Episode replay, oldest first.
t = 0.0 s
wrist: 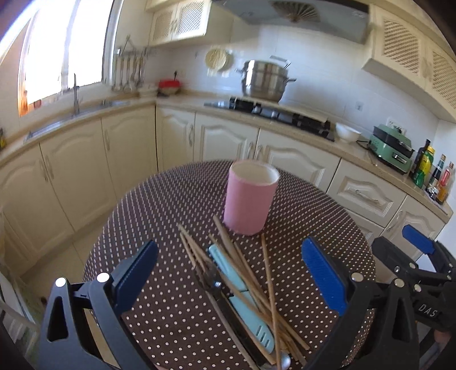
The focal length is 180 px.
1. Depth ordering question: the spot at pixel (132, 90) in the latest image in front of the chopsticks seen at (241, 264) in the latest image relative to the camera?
no
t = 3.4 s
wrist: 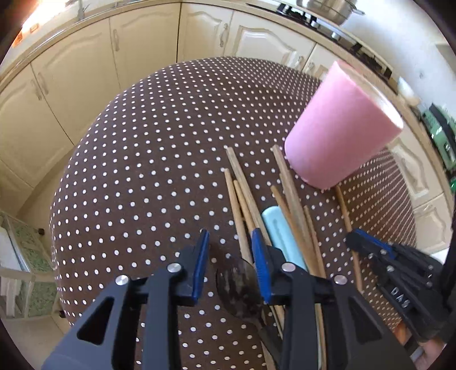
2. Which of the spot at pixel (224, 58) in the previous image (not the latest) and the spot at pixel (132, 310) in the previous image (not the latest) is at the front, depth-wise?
the spot at pixel (132, 310) in the previous image (not the latest)
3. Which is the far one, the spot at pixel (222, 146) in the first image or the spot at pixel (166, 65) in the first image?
the spot at pixel (166, 65) in the first image
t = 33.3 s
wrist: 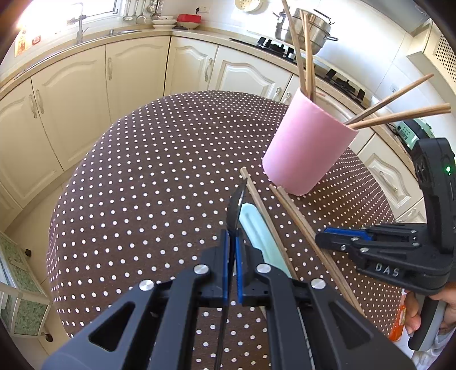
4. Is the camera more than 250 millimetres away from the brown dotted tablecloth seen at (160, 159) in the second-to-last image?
no
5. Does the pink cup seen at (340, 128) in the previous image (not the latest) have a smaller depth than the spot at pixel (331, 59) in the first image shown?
yes
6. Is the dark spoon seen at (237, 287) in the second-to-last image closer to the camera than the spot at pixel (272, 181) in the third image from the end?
yes
